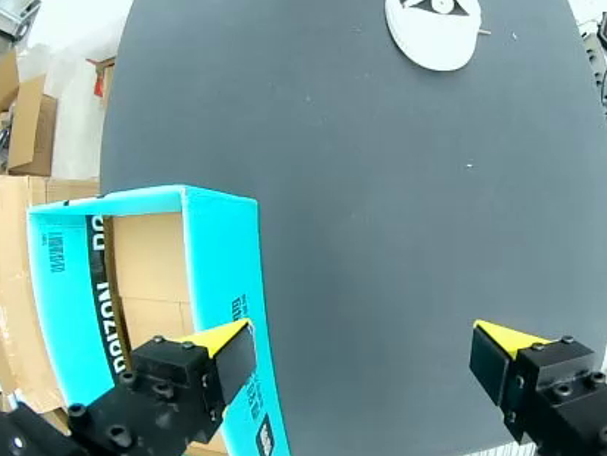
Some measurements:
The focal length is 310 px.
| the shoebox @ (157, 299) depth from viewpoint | 35 cm |
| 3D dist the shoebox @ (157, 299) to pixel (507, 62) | 51 cm |
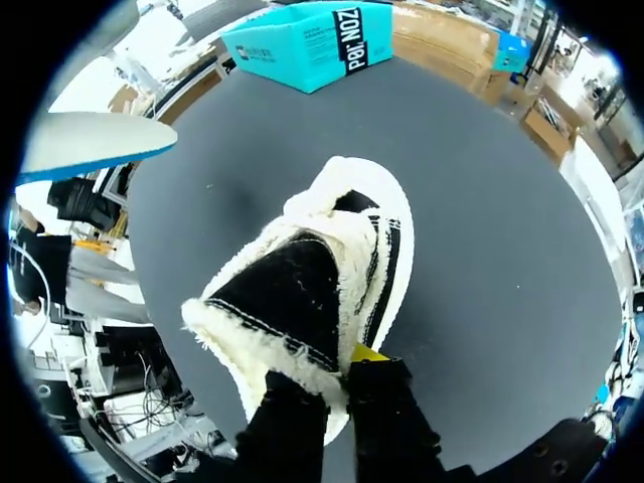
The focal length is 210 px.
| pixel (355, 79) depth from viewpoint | 28 cm |
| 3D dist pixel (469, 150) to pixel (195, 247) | 41 cm |
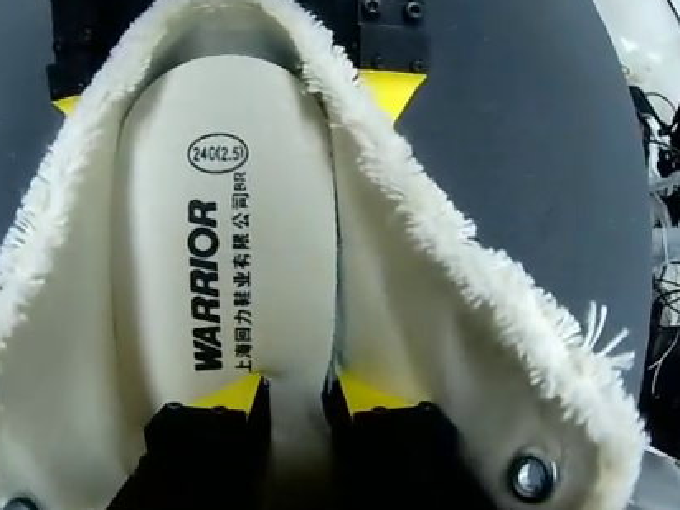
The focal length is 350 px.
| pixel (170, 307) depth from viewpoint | 9 cm |
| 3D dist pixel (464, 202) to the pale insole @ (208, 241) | 10 cm |
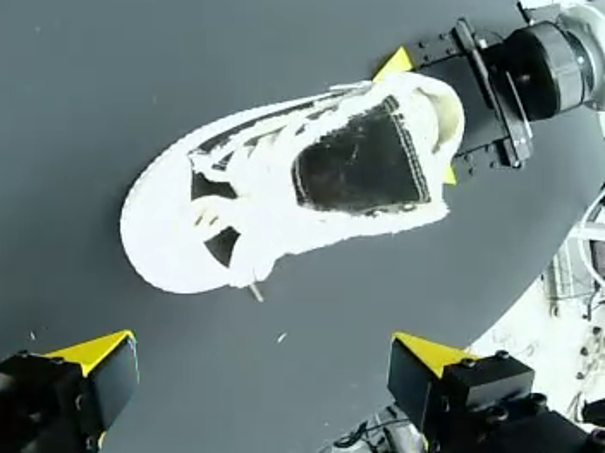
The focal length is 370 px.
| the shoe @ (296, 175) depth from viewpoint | 18 cm |
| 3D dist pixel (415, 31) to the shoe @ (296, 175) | 23 cm |
